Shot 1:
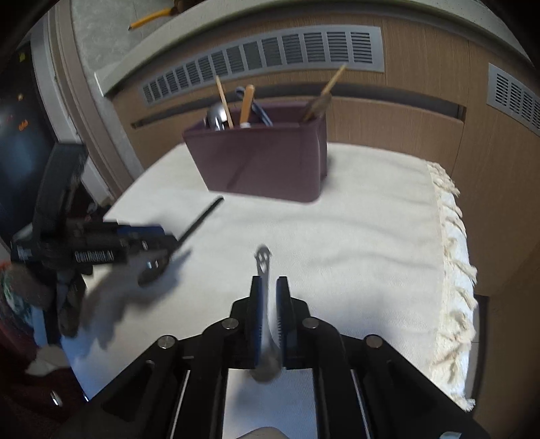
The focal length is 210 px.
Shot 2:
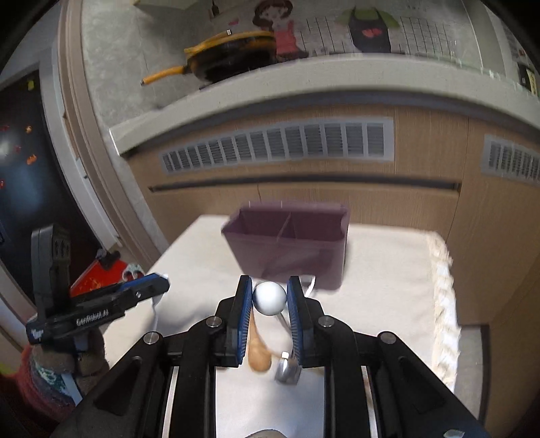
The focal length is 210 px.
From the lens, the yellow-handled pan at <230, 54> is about 411 millimetres away.
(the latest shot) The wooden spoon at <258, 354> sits 244 millimetres from the camera.
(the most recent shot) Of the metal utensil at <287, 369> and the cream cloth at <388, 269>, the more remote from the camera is the cream cloth.
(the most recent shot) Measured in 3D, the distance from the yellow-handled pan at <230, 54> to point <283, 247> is 536 millimetres.
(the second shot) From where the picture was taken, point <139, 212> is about 679 millimetres away.
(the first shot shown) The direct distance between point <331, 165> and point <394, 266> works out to 190 millimetres.
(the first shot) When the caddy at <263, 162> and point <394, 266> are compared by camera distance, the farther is the caddy at <263, 162>.
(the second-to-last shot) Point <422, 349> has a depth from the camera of 112 millimetres.
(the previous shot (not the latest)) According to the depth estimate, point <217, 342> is 66 millimetres from the camera.
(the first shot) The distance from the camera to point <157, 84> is 375 millimetres.
